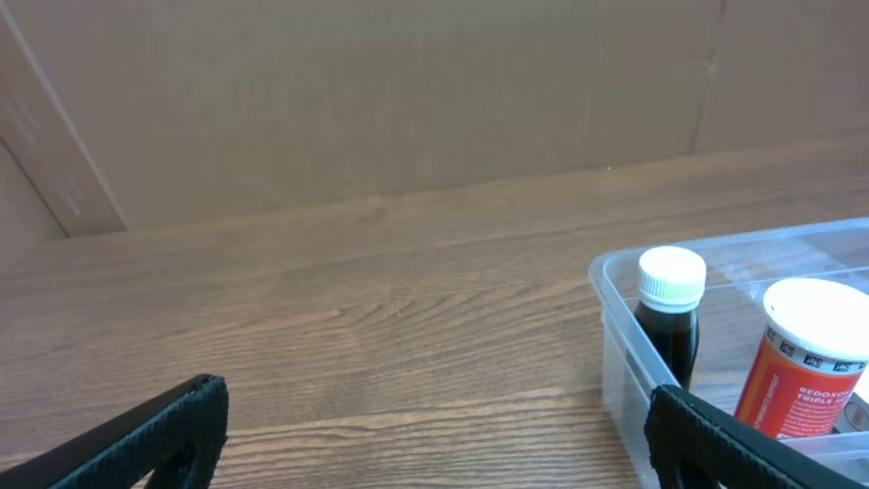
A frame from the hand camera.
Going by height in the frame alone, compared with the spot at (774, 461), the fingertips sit higher.
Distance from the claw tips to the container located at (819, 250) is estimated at 0.28 meters.
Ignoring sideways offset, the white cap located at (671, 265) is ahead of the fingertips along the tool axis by 0.11 meters.
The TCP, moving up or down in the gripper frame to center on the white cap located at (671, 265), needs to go 0.03 meters down.
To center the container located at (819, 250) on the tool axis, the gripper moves 0.22 meters right and 0.04 meters down.
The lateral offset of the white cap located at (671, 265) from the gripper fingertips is 0.11 meters right.
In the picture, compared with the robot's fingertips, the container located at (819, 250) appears higher.
